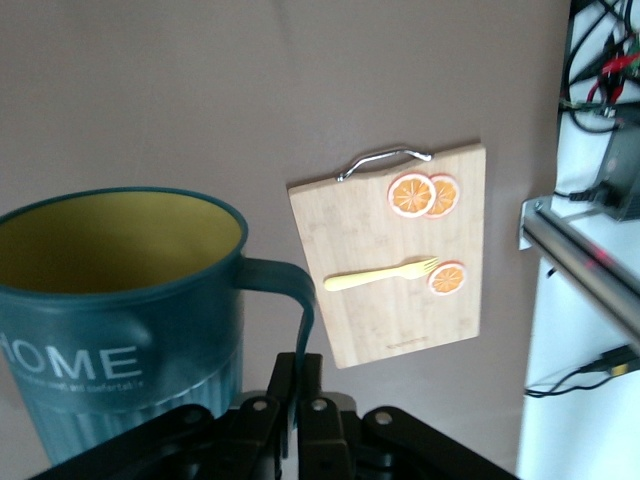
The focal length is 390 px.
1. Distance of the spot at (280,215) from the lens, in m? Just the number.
0.483
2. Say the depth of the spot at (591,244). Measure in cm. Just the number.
44.6
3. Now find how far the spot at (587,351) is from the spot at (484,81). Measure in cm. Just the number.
59.6
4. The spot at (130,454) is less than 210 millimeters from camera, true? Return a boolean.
True
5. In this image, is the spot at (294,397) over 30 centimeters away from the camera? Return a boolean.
False
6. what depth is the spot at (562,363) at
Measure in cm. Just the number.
74.3
